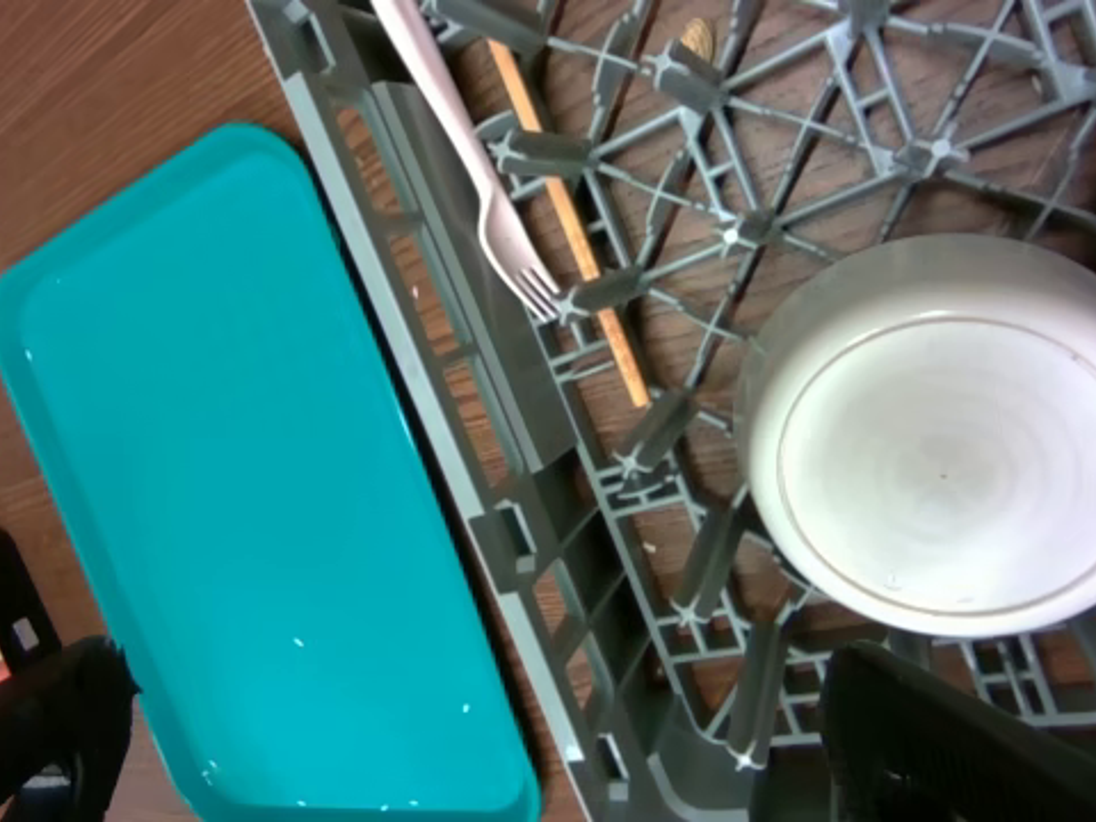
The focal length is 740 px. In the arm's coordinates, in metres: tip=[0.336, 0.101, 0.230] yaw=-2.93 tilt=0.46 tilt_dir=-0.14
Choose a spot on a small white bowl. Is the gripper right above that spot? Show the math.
Small white bowl: at (962, 441)
Going straight down, the gripper lands at: (726, 353)
Offset right in the image: about 0.071 m
Offset up in the image: about 0.000 m
Image right, in the arm's axes = (cos(yaw), sin(yaw)) = (cos(-2.93), sin(-2.93)) = (-0.978, -0.210)
Image up, in the arm's axes = (-sin(yaw), cos(yaw)) = (0.210, -0.978)
Move = offset right * image right + offset up * image up = 0.071 * (-0.978, -0.210) + 0.000 * (0.210, -0.978) = (-0.069, -0.015) m
Goal = tip + move = (0.336, 0.101) + (-0.069, -0.015) = (0.267, 0.086) m
Length of the move = sqrt((-0.069)^2 + (-0.015)^2) = 0.071 m
Lined up (within 0.02 m)? 0.071 >= 0.02, so no
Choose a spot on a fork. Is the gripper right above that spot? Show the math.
Fork: at (510, 250)
Going straight down, the gripper lands at: (726, 353)
Offset right in the image: about -0.086 m
Offset up in the image: about 0.039 m
Image right, in the arm's axes = (cos(yaw), sin(yaw)) = (cos(-2.93), sin(-2.93)) = (-0.978, -0.210)
Image up, in the arm's axes = (-sin(yaw), cos(yaw)) = (0.210, -0.978)
Move = offset right * image right + offset up * image up = -0.086 * (-0.978, -0.210) + 0.039 * (0.210, -0.978) = (0.092, -0.020) m
Goal = tip + move = (0.336, 0.101) + (0.092, -0.020) = (0.428, 0.081) m
Length of the move = sqrt(0.092^2 + (-0.020)^2) = 0.094 m
Lined up (within 0.02 m)? 0.094 >= 0.02, so no
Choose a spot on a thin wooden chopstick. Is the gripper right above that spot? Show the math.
Thin wooden chopstick: at (505, 58)
Going straight down, the gripper lands at: (726, 353)
Offset right in the image: about -0.086 m
Offset up in the image: about 0.110 m
Image right, in the arm's axes = (cos(yaw), sin(yaw)) = (cos(-2.93), sin(-2.93)) = (-0.978, -0.210)
Image up, in the arm's axes = (-sin(yaw), cos(yaw)) = (0.210, -0.978)
Move = offset right * image right + offset up * image up = -0.086 * (-0.978, -0.210) + 0.110 * (0.210, -0.978) = (0.107, -0.090) m
Goal = tip + move = (0.336, 0.101) + (0.107, -0.090) = (0.443, 0.011) m
Length of the move = sqrt(0.107^2 + (-0.090)^2) = 0.140 m
Lined up (within 0.02 m)? 0.140 >= 0.02, so no
